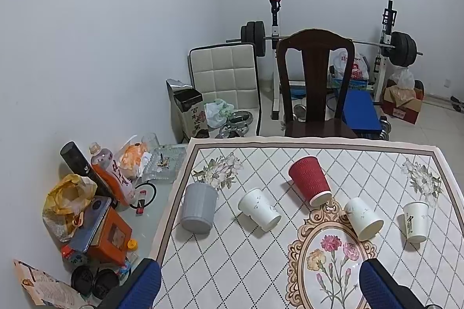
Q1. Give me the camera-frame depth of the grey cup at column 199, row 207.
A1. 55.4 centimeters, roughly.

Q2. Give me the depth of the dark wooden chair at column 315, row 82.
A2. 120.4 centimeters, roughly.

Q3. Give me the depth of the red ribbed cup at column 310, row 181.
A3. 58.5 centimeters, roughly.

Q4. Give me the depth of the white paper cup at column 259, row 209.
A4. 55.3 centimeters, roughly.

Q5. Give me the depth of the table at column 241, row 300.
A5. 47.9 centimeters, roughly.

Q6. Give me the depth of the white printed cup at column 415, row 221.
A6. 49.3 centimeters, roughly.

